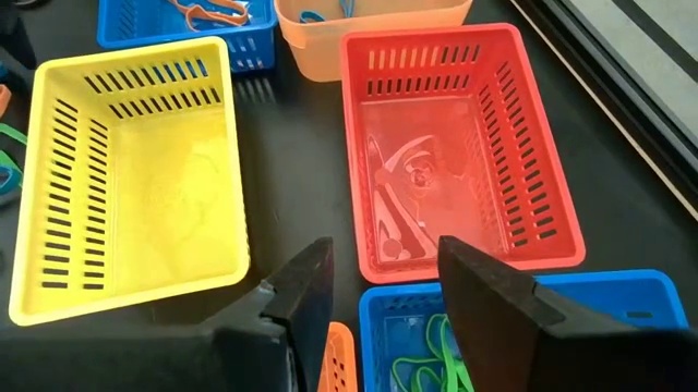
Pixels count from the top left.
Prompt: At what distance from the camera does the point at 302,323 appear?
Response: Looks like 6.9 centimeters.

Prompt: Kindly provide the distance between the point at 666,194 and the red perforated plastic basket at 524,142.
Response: roughly 12.6 centimeters

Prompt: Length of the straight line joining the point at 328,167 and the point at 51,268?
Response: About 17.0 centimeters, straight-line.

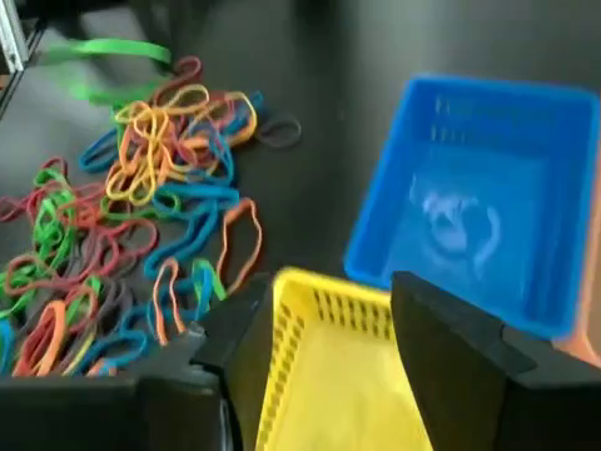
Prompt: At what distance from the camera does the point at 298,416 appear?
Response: Looks like 24.8 centimeters.

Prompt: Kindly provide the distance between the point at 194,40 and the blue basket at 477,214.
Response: roughly 35.6 centimeters

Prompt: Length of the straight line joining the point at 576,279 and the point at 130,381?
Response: About 21.8 centimeters, straight-line.

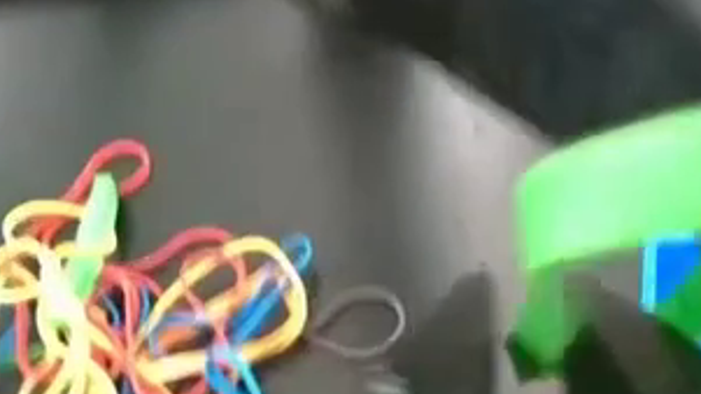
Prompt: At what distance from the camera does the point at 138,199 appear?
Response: Looks like 37.3 centimeters.

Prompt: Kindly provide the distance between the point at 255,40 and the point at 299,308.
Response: roughly 17.5 centimeters

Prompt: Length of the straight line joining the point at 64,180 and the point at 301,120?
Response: About 11.7 centimeters, straight-line.

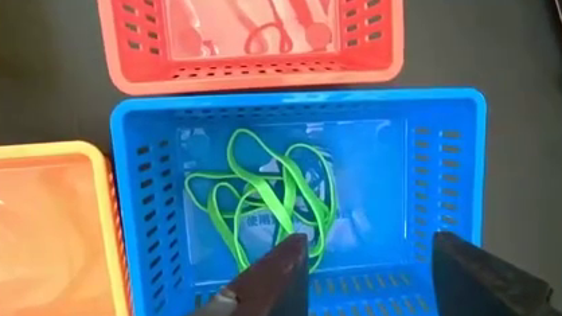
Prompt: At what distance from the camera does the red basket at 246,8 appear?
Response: Looks like 22.5 centimeters.

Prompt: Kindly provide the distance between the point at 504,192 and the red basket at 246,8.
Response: roughly 18.2 centimeters

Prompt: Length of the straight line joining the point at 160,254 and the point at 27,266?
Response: About 7.9 centimeters, straight-line.

